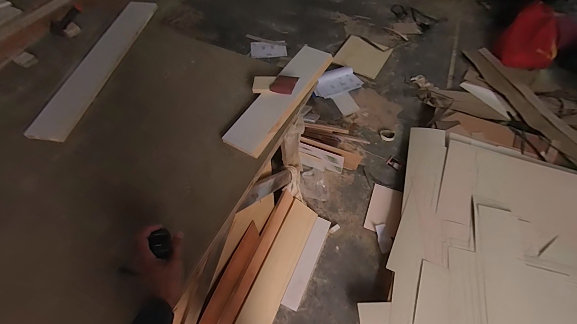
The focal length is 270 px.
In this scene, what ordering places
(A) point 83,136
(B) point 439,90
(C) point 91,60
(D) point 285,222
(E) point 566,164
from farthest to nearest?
1. (B) point 439,90
2. (E) point 566,164
3. (D) point 285,222
4. (C) point 91,60
5. (A) point 83,136

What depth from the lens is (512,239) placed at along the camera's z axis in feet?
4.244

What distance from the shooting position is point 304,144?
1.241 m

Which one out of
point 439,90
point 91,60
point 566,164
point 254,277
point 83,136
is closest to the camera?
point 83,136

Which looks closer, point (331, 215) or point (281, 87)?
point (281, 87)

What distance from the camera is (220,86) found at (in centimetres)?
95.0

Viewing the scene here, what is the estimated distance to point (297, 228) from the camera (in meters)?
1.382

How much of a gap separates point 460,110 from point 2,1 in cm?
236.5

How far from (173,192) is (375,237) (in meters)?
1.064

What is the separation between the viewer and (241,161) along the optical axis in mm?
743

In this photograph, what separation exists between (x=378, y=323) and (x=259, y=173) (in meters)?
0.896

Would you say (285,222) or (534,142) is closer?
(285,222)

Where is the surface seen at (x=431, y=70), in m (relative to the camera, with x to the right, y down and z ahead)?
(1.041, -0.670, 1.997)

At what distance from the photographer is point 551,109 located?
179.5 cm

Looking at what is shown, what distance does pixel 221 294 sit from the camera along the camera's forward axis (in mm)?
1004

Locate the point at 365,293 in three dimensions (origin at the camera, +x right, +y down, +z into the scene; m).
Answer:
(0.351, 0.601, 1.248)

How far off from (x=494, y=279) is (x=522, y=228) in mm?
293

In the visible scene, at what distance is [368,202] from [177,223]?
1106 mm

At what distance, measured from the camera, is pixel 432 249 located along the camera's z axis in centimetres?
128.5

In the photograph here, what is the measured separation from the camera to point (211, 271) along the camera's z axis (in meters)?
0.792

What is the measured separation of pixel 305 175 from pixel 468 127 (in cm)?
102.9

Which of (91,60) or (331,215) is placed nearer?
(91,60)

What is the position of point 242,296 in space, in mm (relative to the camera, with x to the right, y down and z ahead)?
(-194, 567, 1156)
